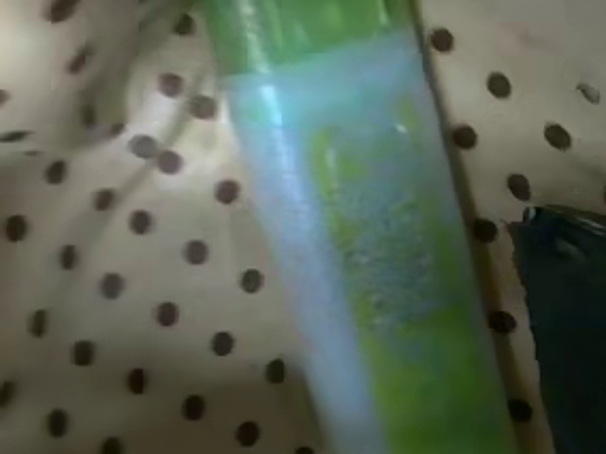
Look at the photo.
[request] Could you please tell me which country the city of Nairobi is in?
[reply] Nairobi is in Kenya.
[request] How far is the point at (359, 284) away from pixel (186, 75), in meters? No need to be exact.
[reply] 0.03 meters
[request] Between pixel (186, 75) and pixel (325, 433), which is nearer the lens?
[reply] Pixel (186, 75)
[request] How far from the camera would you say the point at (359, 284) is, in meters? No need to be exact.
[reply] 0.11 meters
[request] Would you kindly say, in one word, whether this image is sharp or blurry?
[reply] Blurry
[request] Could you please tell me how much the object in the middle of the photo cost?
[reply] I'm sorry, but the photo can't show what it cost.
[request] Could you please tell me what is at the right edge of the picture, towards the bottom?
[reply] A dark, flat-looking object
